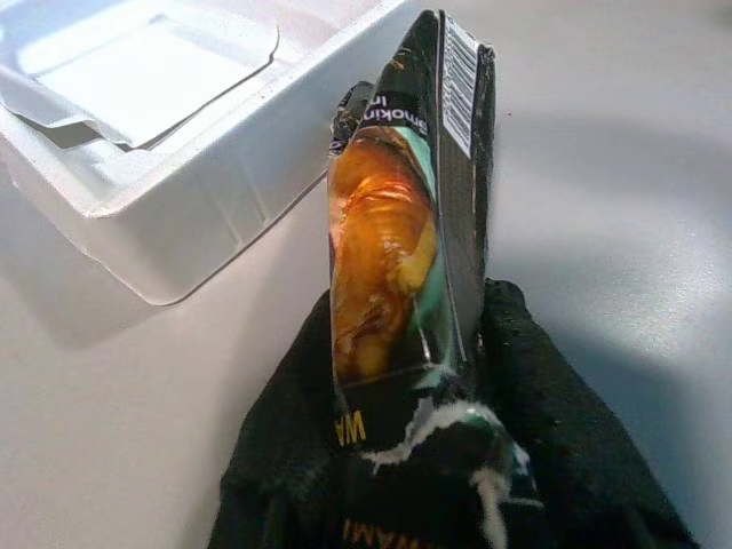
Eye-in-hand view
[request] What depth would a depth sensor at the camera report for the cigarette pack at pixel <406, 216>? Answer in cm. Roughly is fine.
[reply] 6cm.
[request] how far away is the surface at <659, 295> from the camera in this shot
Answer in cm. Roughly is fine.
[reply] 11cm.
[request] Estimate the camera's range to the surface at <137, 380>. Answer in cm. Roughly is fine.
[reply] 11cm.
[request] If you measured straight from the surface at <175, 332> to the cigarette pack at pixel <406, 216> with a ruler, what would you get? Answer in cm. Roughly is fine.
[reply] 8cm.
[request] How far away does the surface at <209, 363> sit from the point where this was shot? Answer in cm. Roughly is fine.
[reply] 11cm.
[request] Compute the norm of the vector from the surface at <144, 404> to the surface at <178, 366>. Answer in cm. Roughly is fine.
[reply] 1cm.
[request] From this vantage point, how far off is the surface at <44, 315>? Answer in cm. Roughly is fine.
[reply] 13cm.
[request] how far is the surface at <209, 363> from the surface at <659, 295> in real life
Answer in cm. Roughly is fine.
[reply] 11cm.
